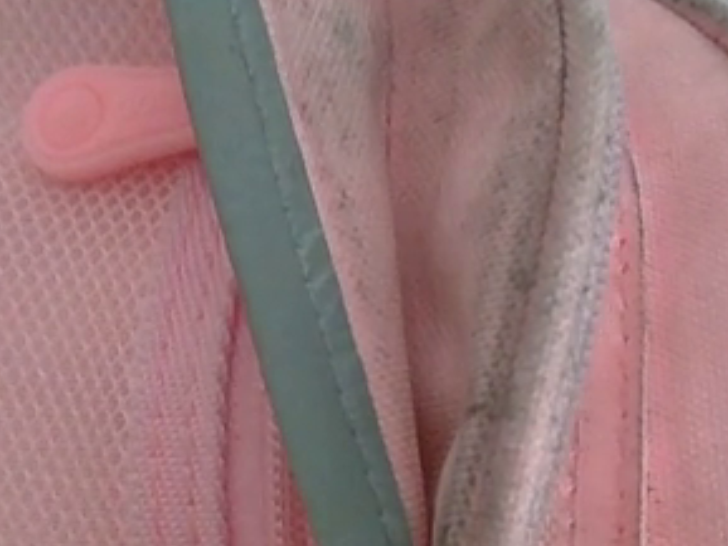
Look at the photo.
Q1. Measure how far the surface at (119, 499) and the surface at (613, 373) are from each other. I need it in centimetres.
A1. ~7.0 cm

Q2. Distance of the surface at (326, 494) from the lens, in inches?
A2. ~3.4 in

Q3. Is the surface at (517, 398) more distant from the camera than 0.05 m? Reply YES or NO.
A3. YES

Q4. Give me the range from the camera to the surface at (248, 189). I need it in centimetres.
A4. ~10.3 cm

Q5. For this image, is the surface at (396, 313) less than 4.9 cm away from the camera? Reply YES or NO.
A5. NO

